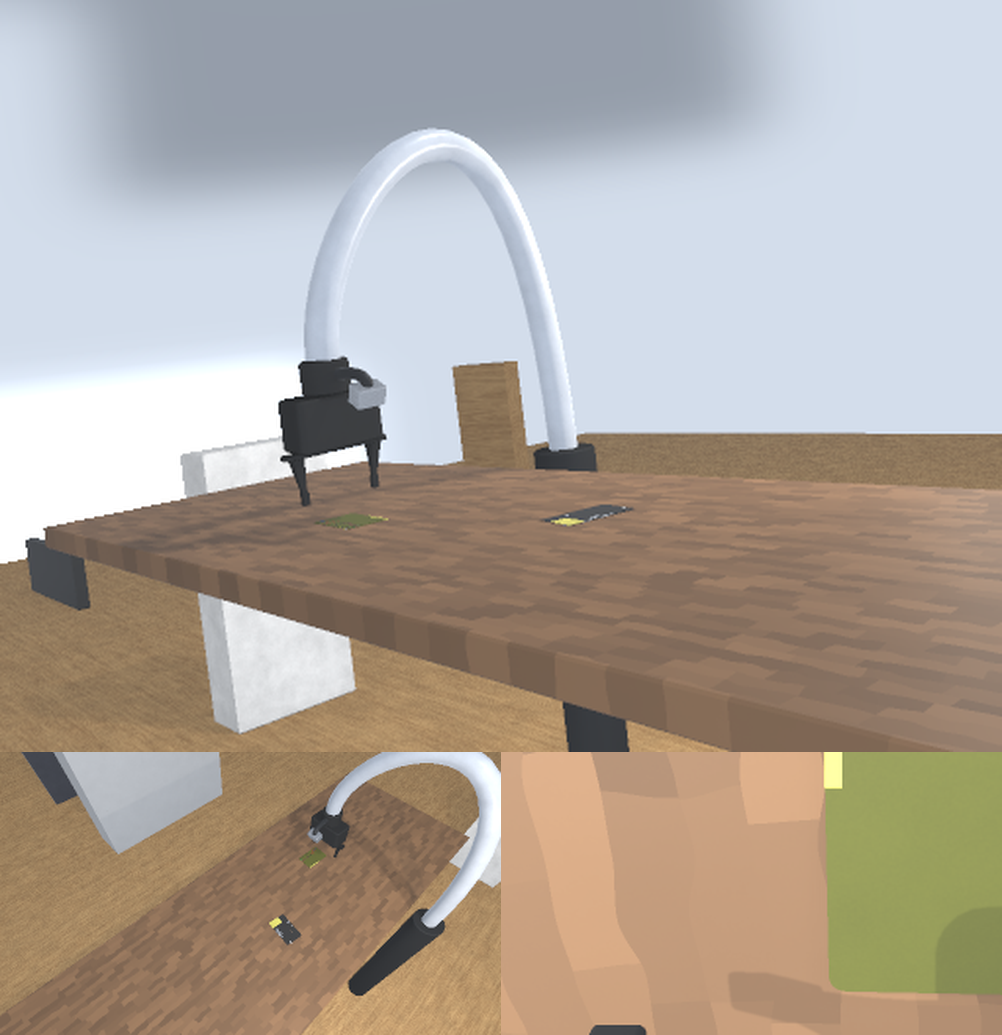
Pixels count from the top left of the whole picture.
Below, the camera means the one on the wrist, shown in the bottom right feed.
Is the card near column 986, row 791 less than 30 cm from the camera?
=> Yes.
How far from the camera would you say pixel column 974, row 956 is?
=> Approx. 14.8 cm.
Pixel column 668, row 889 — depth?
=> Approx. 15.3 cm.
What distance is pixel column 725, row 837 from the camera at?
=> Approx. 14.7 cm.
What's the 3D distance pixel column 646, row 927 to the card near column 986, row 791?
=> Approx. 6.8 cm.
